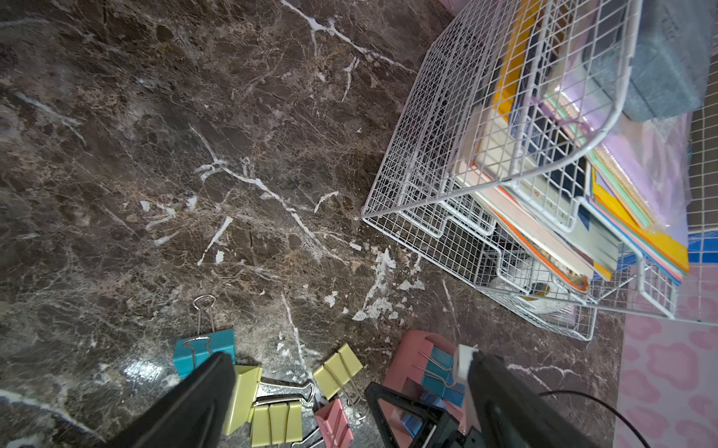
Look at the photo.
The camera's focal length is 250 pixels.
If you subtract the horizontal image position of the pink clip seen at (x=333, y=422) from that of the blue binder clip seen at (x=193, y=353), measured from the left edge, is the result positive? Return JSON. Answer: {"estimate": "no"}
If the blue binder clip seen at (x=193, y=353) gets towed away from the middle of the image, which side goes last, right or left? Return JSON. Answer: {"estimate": "right"}
